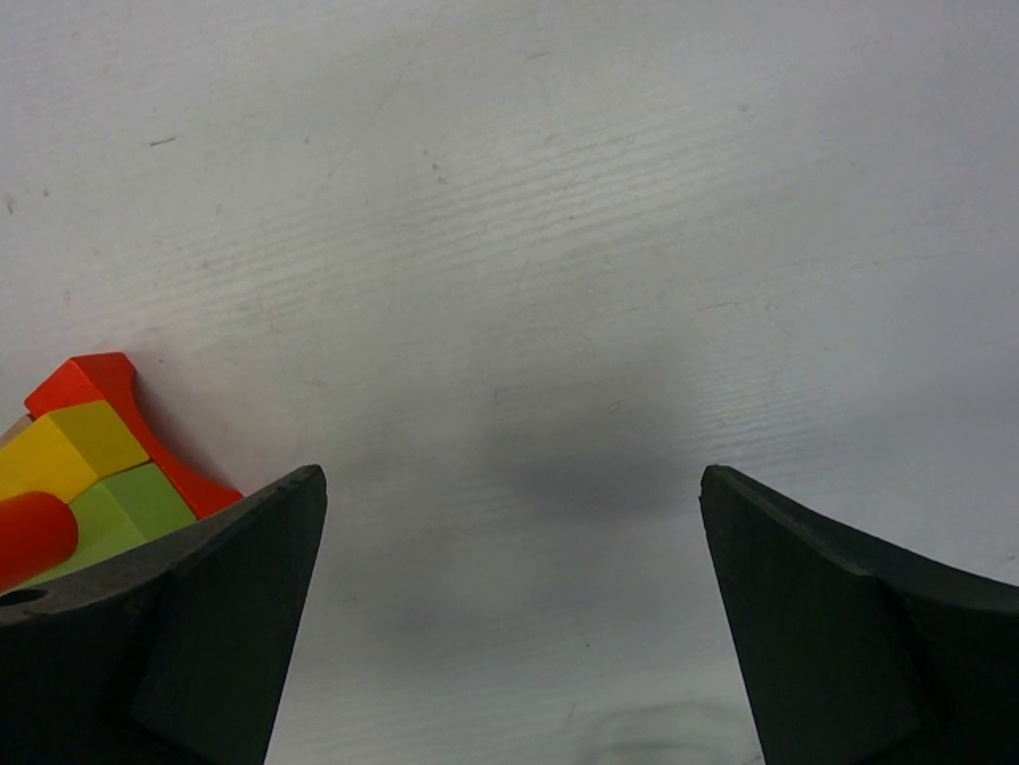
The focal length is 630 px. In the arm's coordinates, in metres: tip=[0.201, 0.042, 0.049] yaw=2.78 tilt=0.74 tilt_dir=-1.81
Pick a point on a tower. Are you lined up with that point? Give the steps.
Tower: at (96, 462)
Where the gripper would land, going straight down: (538, 418)
Error right in the picture ≈ -0.127 m
Error up in the picture ≈ -0.009 m
Picture right, in the arm's axes = (cos(yaw), sin(yaw)) = (cos(2.78), sin(2.78)) = (-0.935, 0.354)
Picture up, in the arm's axes = (-sin(yaw), cos(yaw)) = (-0.354, -0.935)
Move = error right × picture right + error up × picture up = -0.127 × (-0.935, 0.354) + (-0.009) × (-0.354, -0.935) = (0.122, -0.037) m
Goal = tip + move = (0.201, 0.042) + (0.122, -0.037) = (0.323, 0.005) m
Length of the move = √(0.122² + (-0.037)²) = 0.127 m
Lined up (within 0.02 m)? 0.127 ≥ 0.02, so no
